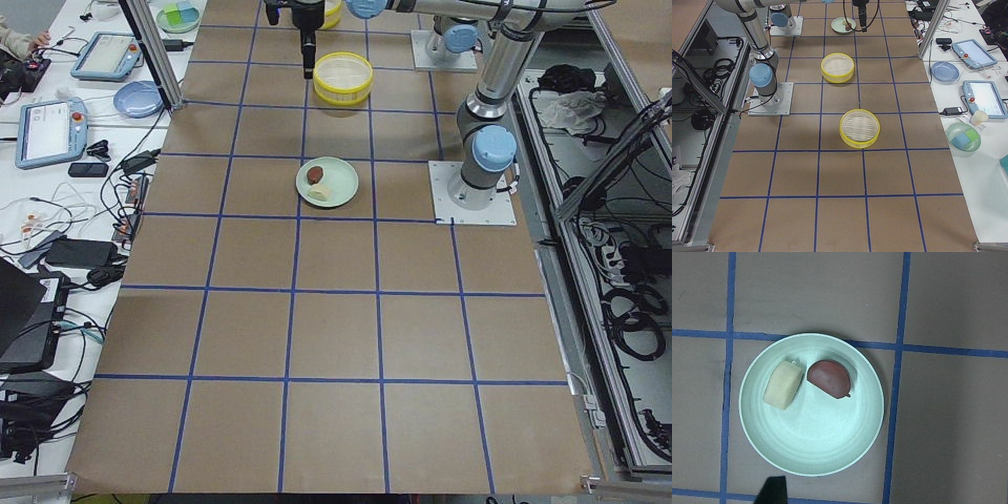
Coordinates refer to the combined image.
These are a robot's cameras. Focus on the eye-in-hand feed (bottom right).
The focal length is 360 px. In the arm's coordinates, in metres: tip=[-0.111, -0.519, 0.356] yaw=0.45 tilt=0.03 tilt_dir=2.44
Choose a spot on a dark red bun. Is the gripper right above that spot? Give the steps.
Dark red bun: at (830, 379)
Spot straight below the gripper: (879, 376)
Offset right in the picture: about -0.065 m
Offset up in the picture: about -0.002 m
Picture right, in the arm's axes = (cos(yaw), sin(yaw)) = (cos(0.45), sin(0.45)) = (0.900, 0.435)
Picture up, in the arm's axes = (-sin(yaw), cos(yaw)) = (-0.435, 0.900)
Move = offset right * picture right + offset up * picture up = -0.065 * (0.900, 0.435) + (-0.002) * (-0.435, 0.900) = (-0.058, -0.030) m
Goal = tip + move = (-0.111, -0.519) + (-0.058, -0.030) = (-0.169, -0.549) m
Distance to move = sqrt((-0.058)^2 + (-0.030)^2) = 0.065 m
Lined up (within 0.02 m)? 0.065 >= 0.02, so no
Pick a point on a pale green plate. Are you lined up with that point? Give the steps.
Pale green plate: at (811, 455)
Spot straight below the gripper: (879, 376)
Offset right in the picture: about -0.099 m
Offset up in the picture: about -0.118 m
Picture right, in the arm's axes = (cos(yaw), sin(yaw)) = (cos(0.45), sin(0.45)) = (0.900, 0.435)
Picture up, in the arm's axes = (-sin(yaw), cos(yaw)) = (-0.435, 0.900)
Move = offset right * picture right + offset up * picture up = -0.099 * (0.900, 0.435) + (-0.118) * (-0.435, 0.900) = (-0.038, -0.149) m
Goal = tip + move = (-0.111, -0.519) + (-0.038, -0.149) = (-0.149, -0.668) m
Distance to move = sqrt((-0.038)^2 + (-0.149)^2) = 0.154 m
Lined up (within 0.02 m)? 0.154 >= 0.02, so no
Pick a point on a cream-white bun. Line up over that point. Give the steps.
Cream-white bun: at (783, 384)
Spot straight below the gripper: (879, 376)
Offset right in the picture: about -0.128 m
Offset up in the picture: about -0.007 m
Picture right, in the arm's axes = (cos(yaw), sin(yaw)) = (cos(0.45), sin(0.45)) = (0.900, 0.435)
Picture up, in the arm's axes = (-sin(yaw), cos(yaw)) = (-0.435, 0.900)
Move = offset right * picture right + offset up * picture up = -0.128 * (0.900, 0.435) + (-0.007) * (-0.435, 0.900) = (-0.112, -0.062) m
Goal = tip + move = (-0.111, -0.519) + (-0.112, -0.062) = (-0.223, -0.581) m
Distance to move = sqrt((-0.112)^2 + (-0.062)^2) = 0.128 m
Lined up before the move (within 0.02 m)? 0.128 >= 0.02, so no
